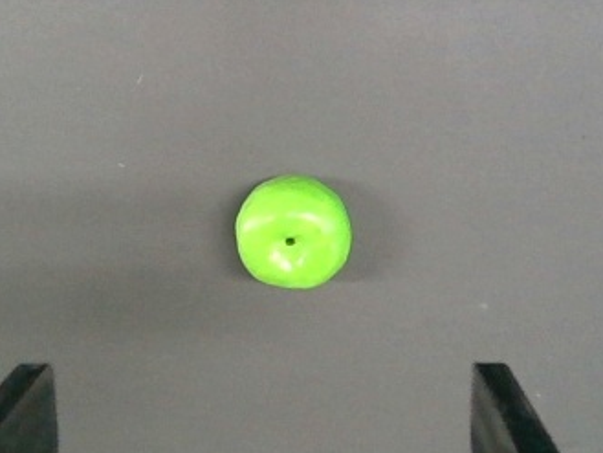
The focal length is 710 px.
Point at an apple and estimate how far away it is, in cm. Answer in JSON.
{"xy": [294, 232], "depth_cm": 46.4}
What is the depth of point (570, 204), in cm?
52.8
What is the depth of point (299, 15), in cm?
50.8
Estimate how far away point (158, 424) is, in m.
0.559
